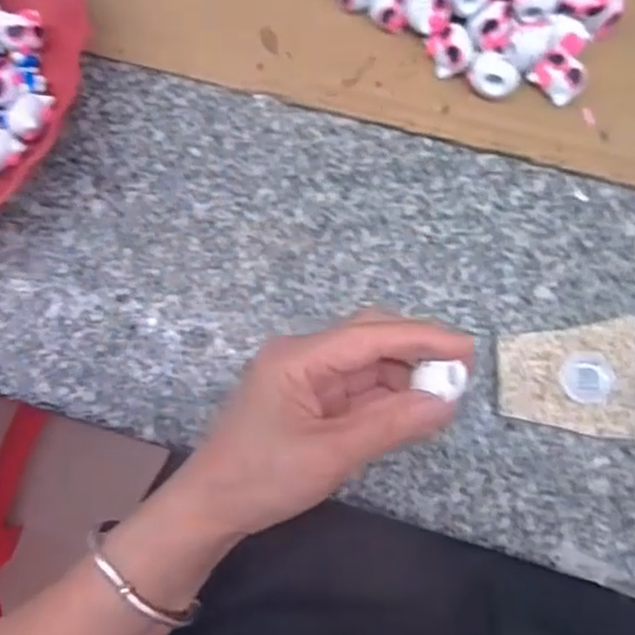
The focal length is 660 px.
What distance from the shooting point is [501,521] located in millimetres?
360

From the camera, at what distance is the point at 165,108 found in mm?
374

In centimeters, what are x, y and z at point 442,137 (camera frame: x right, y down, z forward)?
(6.8, -10.4, 37.7)

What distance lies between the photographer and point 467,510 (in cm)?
36.0

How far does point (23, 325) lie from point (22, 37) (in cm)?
16.2

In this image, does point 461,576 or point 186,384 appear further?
point 461,576

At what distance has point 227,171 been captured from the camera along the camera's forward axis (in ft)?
1.217

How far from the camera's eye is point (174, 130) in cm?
37.3

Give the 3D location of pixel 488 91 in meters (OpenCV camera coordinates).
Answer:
(0.091, -0.126, 0.367)

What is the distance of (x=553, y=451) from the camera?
1.198 ft

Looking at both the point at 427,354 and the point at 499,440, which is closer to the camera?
the point at 427,354

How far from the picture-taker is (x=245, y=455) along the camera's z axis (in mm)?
271

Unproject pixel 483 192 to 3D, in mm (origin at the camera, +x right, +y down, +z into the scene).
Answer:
(90, -72, 379)

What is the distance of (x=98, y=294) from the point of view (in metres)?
0.359

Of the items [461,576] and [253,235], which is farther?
[461,576]

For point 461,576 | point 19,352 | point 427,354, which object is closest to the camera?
point 427,354

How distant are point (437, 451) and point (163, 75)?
0.864 ft

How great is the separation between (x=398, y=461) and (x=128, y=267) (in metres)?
0.180

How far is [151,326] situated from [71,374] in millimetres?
51

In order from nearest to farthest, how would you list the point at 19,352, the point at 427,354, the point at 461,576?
the point at 427,354 < the point at 19,352 < the point at 461,576

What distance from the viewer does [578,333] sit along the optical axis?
1.199 ft

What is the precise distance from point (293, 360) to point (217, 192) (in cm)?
13.2

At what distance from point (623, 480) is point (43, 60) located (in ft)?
1.284
